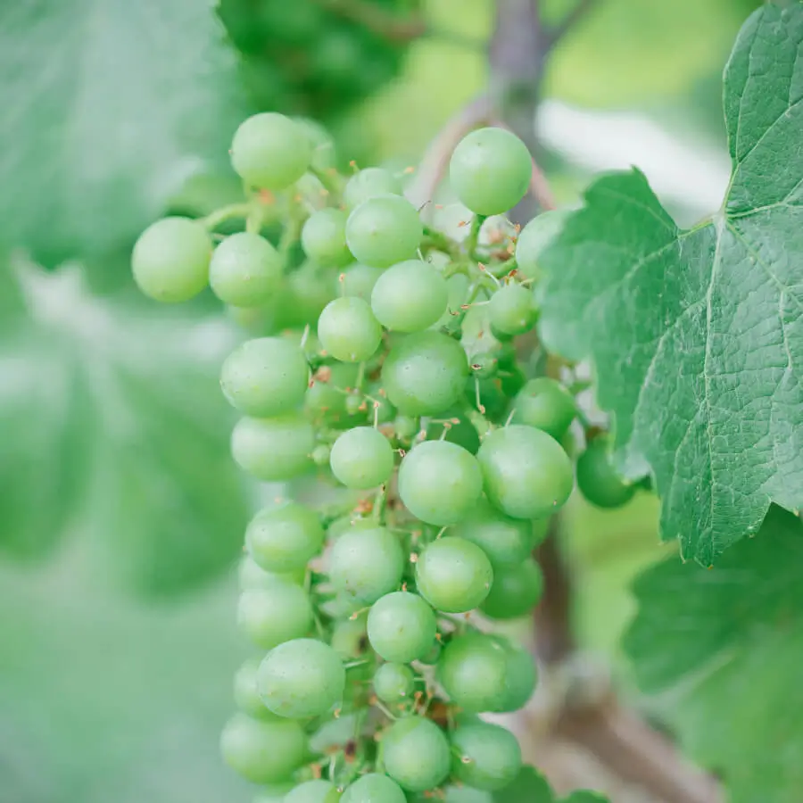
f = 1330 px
Input: Checking: how far is the green grape at (525, 471) from my camera right now?
a: 0.169 metres
b: 0.096 metres
Output: a
Input: how far is the green grape at (525, 471) from the spot at pixel (50, 254) in real life
a: 0.059 metres
b: 0.098 metres
Output: b
Input: What's the depth of the spot at pixel (647, 448) in this frame?
a: 0.168 metres
b: 0.302 metres
Output: a
Input: Given the spot at pixel (644, 253) and the spot at pixel (50, 254), return the one farther from the camera.
a: the spot at pixel (50, 254)
b: the spot at pixel (644, 253)
Output: a
Input: Depth of the spot at pixel (78, 90) from the viewer?
a: 0.128 metres
b: 0.221 metres
Output: b
Input: Next, the distance between the spot at pixel (647, 448) and the spot at pixel (644, 253).
a: 0.100 metres
b: 0.025 metres
c: 0.202 metres
d: 0.050 metres
Output: b
